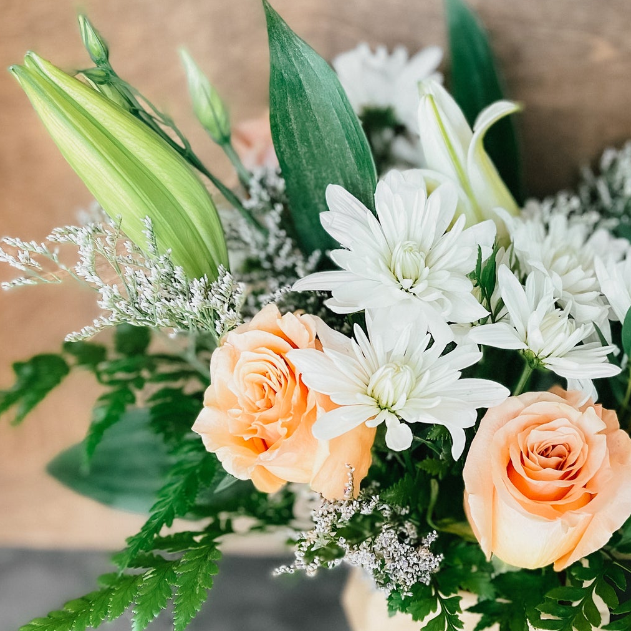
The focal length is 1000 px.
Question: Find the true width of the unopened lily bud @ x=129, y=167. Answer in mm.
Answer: roughly 30 millimeters

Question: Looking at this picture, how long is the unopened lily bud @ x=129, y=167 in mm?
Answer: 98 millimeters, roughly.

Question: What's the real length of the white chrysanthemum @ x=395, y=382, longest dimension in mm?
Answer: I make the white chrysanthemum @ x=395, y=382 about 67 millimeters.

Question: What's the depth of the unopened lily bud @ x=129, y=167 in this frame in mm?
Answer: 336 millimeters from the camera.

